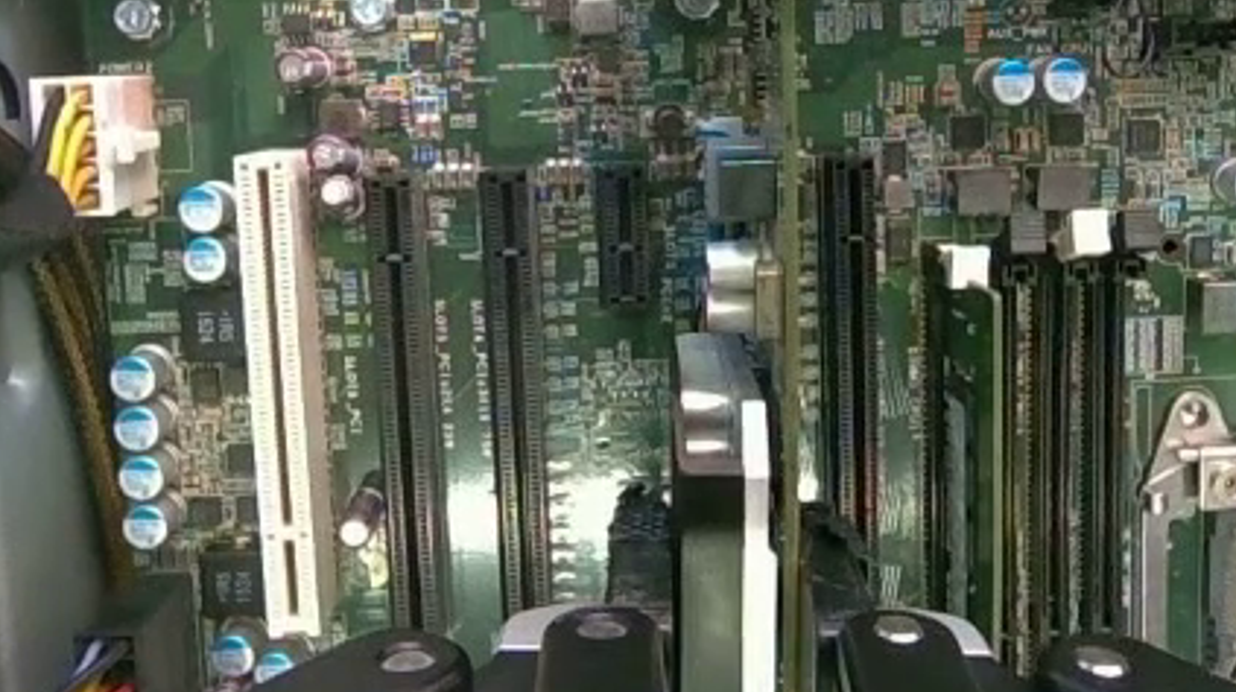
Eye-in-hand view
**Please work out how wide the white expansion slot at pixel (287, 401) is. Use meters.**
0.012 metres

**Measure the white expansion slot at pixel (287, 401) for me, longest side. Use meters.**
0.085 metres

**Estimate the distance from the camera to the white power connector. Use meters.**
0.186 metres

